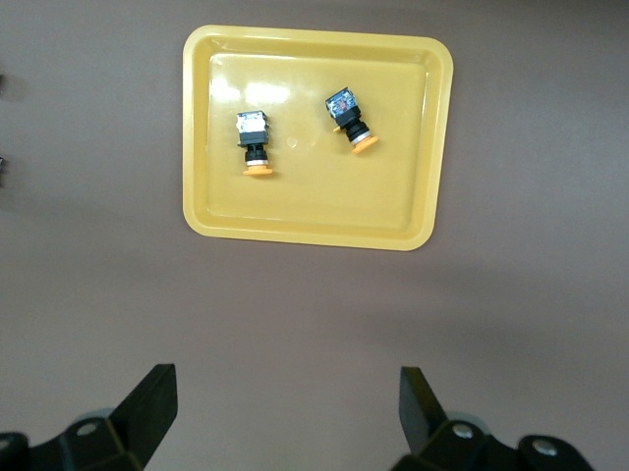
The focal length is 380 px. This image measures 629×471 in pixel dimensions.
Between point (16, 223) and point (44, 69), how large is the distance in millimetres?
223

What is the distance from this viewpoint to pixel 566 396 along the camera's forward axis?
56.3cm

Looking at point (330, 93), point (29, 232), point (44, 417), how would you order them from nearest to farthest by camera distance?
point (330, 93), point (29, 232), point (44, 417)

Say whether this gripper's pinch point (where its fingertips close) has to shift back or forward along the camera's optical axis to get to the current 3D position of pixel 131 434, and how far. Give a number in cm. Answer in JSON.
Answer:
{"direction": "back", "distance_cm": 5.0}

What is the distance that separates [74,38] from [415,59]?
1.475 feet

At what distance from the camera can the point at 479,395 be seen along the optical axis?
0.569 metres

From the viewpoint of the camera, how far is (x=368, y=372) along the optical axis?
57.0 cm

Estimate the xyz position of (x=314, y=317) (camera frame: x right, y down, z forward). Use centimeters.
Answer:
(-0.4, 11.8, 55.8)

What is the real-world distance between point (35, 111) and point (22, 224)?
0.536 feet

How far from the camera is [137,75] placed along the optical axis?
19.91 inches

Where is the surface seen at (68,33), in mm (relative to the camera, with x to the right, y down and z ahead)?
(-330, -270, 499)

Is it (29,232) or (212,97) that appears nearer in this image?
(212,97)

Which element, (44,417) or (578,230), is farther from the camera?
(44,417)

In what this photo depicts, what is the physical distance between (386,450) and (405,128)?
1.608 feet

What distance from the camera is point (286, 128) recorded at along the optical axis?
51.0cm

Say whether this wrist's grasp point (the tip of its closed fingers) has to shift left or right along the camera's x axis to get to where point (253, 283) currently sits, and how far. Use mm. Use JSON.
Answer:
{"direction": "left", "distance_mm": 82}

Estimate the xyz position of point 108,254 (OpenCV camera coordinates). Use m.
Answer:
(-0.305, 0.026, 0.553)

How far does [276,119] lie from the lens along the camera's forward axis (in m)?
0.509

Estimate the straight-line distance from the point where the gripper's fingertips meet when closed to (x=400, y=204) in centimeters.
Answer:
39.5

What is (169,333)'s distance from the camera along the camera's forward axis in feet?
1.878

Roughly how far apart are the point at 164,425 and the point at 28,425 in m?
0.672

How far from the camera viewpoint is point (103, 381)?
0.593 meters

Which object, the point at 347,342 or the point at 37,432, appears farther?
the point at 37,432

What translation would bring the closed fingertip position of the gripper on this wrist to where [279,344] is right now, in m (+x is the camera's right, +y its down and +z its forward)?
(-0.045, 0.102, 0.404)

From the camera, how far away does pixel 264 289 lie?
55.3cm

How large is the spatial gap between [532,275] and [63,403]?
2.442 feet

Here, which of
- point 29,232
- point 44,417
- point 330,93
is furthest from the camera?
point 44,417
